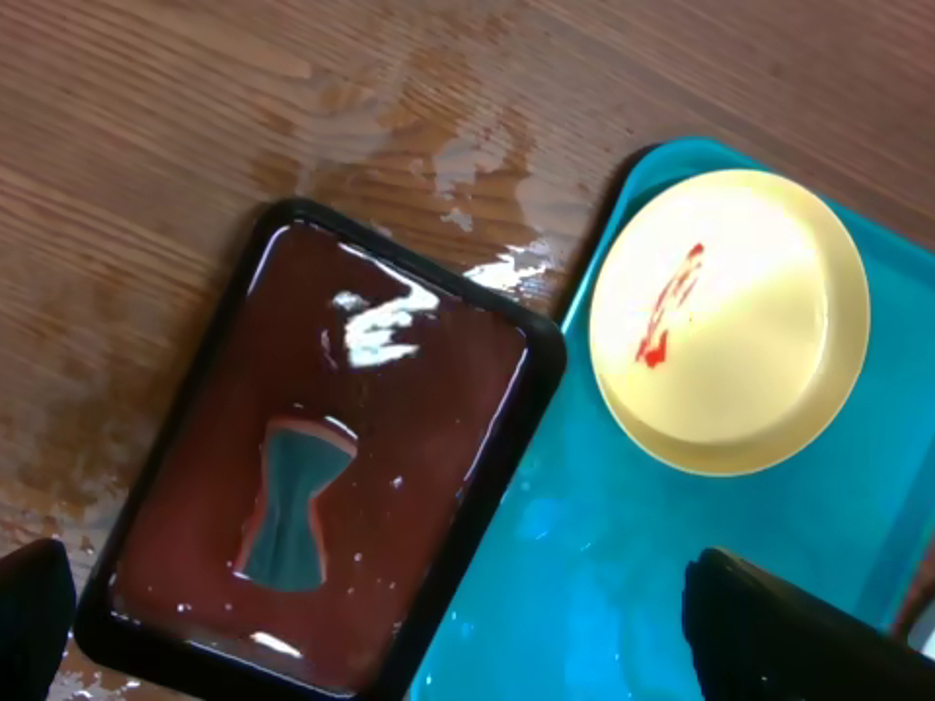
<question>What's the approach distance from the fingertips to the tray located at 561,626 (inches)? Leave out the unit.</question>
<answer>8.6</answer>
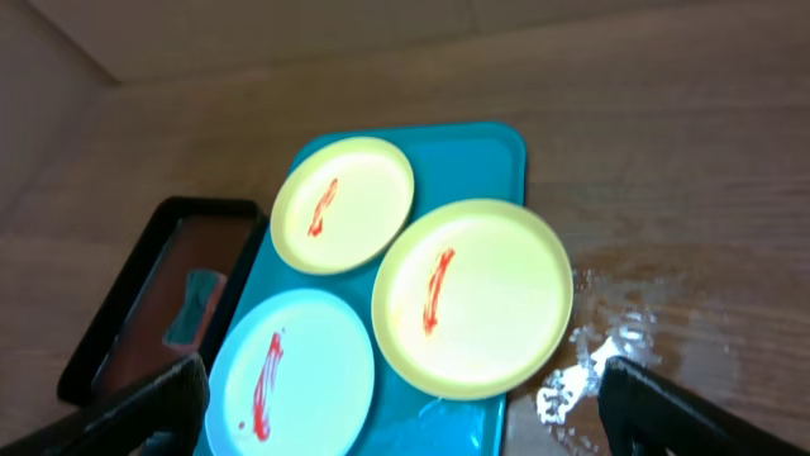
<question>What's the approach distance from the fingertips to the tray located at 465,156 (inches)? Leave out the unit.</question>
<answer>16.0</answer>
